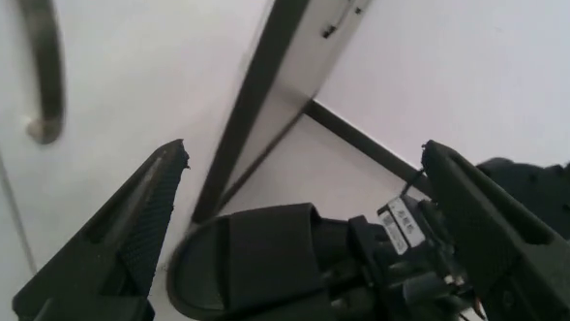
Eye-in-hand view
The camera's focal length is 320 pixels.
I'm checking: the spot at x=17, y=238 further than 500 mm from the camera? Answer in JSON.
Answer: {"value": false}
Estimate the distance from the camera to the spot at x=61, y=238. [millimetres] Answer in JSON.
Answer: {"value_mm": 233}
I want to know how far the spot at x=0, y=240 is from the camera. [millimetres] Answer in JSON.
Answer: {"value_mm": 211}
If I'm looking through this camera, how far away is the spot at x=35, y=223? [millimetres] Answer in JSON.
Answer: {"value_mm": 228}
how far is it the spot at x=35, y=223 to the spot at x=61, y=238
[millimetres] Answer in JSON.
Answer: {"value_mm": 21}
